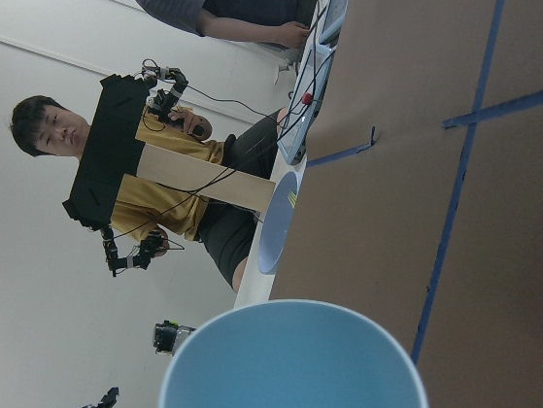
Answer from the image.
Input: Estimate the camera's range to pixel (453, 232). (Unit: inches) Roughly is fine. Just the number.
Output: 13
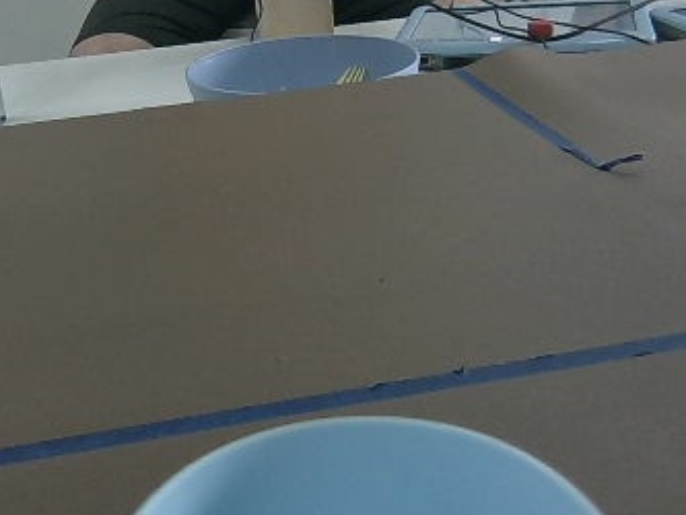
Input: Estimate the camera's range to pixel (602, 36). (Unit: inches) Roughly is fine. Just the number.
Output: 42
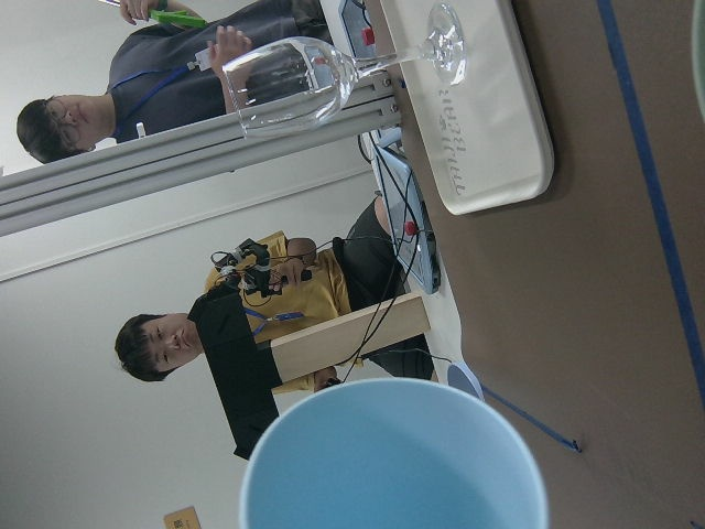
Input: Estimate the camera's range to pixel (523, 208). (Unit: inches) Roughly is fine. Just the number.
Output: 16
